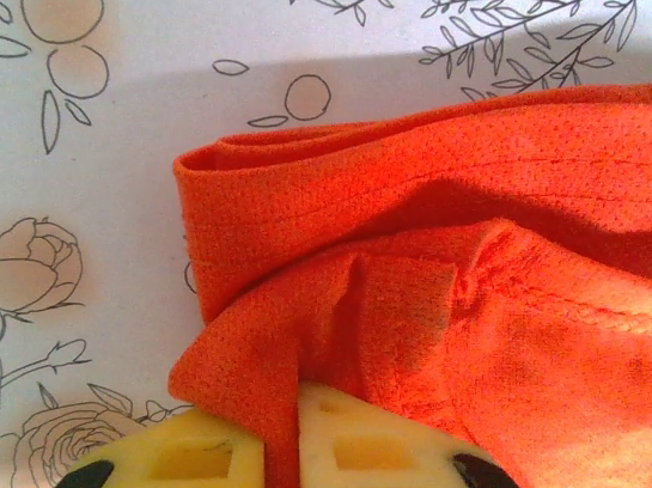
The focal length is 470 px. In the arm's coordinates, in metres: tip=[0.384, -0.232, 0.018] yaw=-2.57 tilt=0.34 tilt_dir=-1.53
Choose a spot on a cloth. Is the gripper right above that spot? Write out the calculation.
Cloth: pixel (281, 404)
Spot straight below the gripper: (282, 408)
Error right in the picture ≈ -0.004 m
Error up in the picture ≈ 0.012 m
Picture right, in the arm's axes = (cos(yaw), sin(yaw)) = (cos(-2.57), sin(-2.57)) = (-0.841, -0.541)
Picture up, in the arm's axes = (-sin(yaw), cos(yaw)) = (0.541, -0.841)
Move = error right · picture right + error up · picture up = -0.004 · (-0.841, -0.541) + 0.012 · (0.541, -0.841) = (0.010, -0.008) m
Target = tip + move = (0.384, -0.232) + (0.010, -0.008) = (0.394, -0.240) m
Distance to move = √(0.010² + (-0.008)²) = 0.013 m
Lined up (within 0.02 m)? 0.013 < 0.02, so yes
